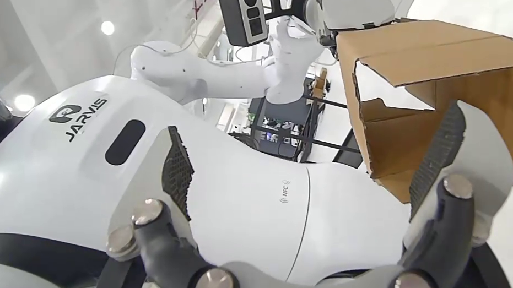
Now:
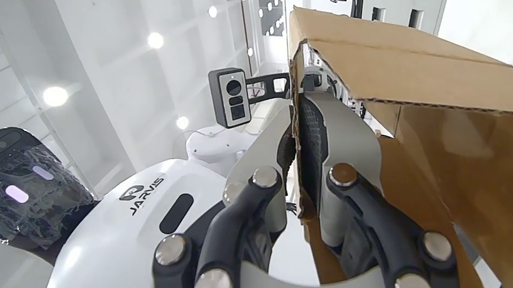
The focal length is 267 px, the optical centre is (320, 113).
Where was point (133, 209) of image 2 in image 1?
[70, 134]
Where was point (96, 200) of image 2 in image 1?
[15, 116]
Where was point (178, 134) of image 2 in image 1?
[102, 40]
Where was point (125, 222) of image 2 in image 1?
[61, 148]
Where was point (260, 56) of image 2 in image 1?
out of view
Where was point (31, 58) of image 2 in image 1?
out of view
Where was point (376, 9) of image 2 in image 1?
out of view
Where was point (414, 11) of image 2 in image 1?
out of view
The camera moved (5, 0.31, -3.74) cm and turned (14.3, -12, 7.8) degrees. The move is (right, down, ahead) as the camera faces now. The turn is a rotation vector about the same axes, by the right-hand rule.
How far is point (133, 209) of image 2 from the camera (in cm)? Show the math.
Same point in image 1: (70, 134)
Lens distortion: too large to triangulate
Depth by eye ≈ 36.7 cm
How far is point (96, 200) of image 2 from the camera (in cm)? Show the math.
Same point in image 1: (15, 116)
Lens distortion: too large to triangulate
Depth by eye ≈ 49.7 cm
